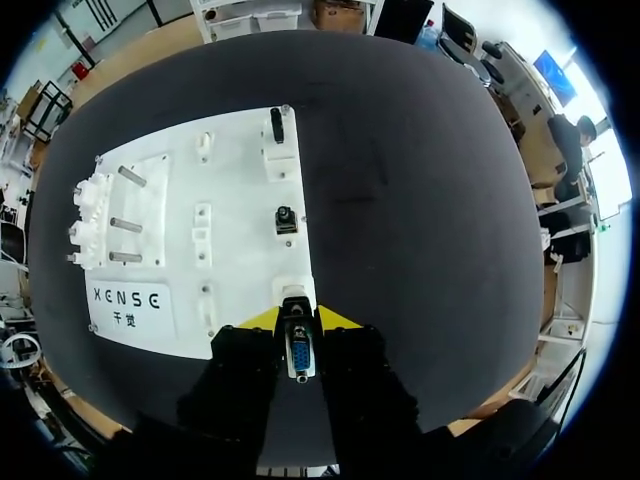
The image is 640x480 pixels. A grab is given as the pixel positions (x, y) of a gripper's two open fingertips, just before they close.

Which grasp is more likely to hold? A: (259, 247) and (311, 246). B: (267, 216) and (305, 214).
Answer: B

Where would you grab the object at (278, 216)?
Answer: [[264, 223], [310, 225]]

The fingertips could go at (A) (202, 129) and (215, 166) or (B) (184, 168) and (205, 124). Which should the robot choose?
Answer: A

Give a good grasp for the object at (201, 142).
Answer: [[191, 150], [221, 145]]

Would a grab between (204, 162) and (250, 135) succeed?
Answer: No

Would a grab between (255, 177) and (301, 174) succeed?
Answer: No

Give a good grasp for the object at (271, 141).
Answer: [[255, 138], [301, 134]]

